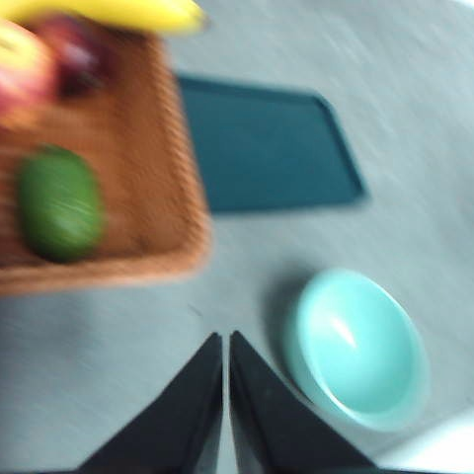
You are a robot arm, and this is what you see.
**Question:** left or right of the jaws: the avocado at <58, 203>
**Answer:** Left.

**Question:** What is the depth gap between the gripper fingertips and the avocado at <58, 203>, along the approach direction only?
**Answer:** Around 16.2 cm.

